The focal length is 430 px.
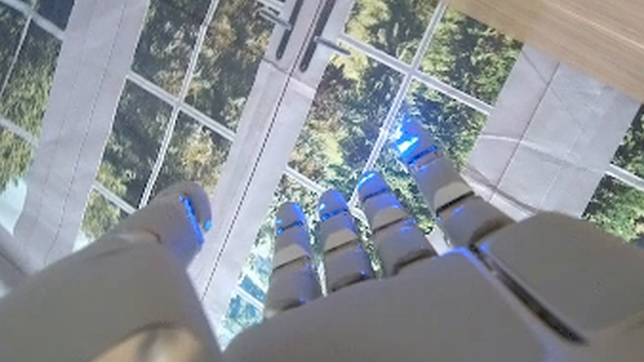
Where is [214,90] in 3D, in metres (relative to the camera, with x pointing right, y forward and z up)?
(-0.167, 0.673, 0.131)

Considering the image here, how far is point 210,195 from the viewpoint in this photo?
689 millimetres

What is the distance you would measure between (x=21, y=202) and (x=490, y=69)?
34.07 inches

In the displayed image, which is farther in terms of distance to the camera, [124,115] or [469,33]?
[124,115]

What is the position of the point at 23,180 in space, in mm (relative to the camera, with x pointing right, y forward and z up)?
(-568, 836, 3)

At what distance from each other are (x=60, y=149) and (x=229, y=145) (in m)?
0.357

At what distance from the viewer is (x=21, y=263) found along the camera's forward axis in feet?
2.809

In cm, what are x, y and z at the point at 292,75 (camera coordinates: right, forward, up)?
(-4.2, 62.5, 14.3)

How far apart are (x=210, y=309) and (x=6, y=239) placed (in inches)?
18.83

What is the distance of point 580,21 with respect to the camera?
368 millimetres

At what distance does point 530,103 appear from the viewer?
52.2cm

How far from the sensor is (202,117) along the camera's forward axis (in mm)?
684

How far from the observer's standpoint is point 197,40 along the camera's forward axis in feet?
2.223

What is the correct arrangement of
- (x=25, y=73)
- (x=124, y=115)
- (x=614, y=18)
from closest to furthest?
(x=614, y=18) < (x=124, y=115) < (x=25, y=73)

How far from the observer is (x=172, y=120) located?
70.5 cm

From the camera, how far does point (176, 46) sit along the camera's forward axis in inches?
27.27

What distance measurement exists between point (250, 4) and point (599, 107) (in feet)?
1.605

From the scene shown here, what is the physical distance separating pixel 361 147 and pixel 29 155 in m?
0.648

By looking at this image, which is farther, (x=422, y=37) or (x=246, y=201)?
(x=246, y=201)

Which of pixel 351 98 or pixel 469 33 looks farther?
pixel 351 98

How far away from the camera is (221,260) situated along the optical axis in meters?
0.688

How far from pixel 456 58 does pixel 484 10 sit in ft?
0.245

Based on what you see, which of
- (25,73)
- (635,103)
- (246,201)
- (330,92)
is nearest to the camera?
(635,103)
